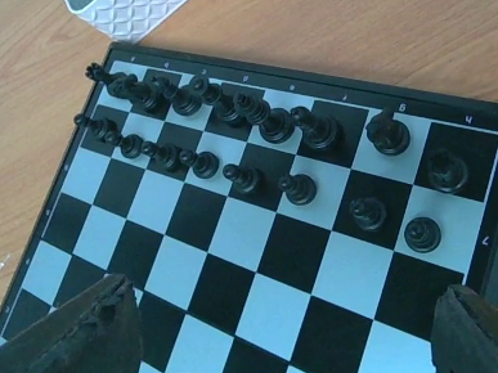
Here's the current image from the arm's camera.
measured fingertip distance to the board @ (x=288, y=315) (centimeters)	15.3
